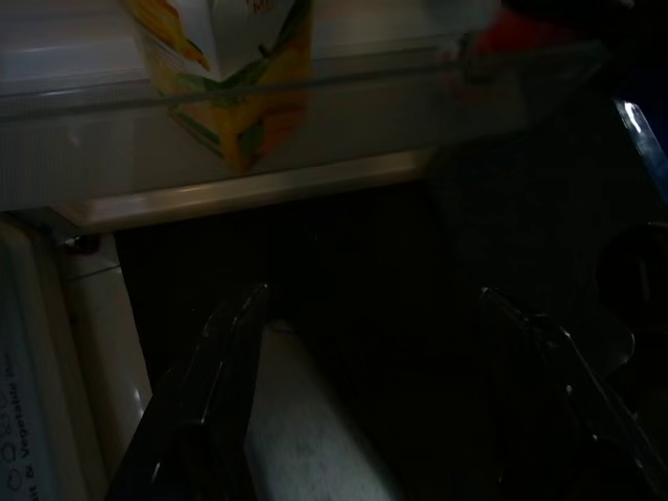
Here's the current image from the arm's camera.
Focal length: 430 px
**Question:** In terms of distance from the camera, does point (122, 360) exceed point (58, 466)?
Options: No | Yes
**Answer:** Yes

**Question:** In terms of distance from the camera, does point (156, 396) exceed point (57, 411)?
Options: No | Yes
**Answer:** No

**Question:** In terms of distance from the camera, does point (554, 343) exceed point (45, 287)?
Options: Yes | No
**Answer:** No

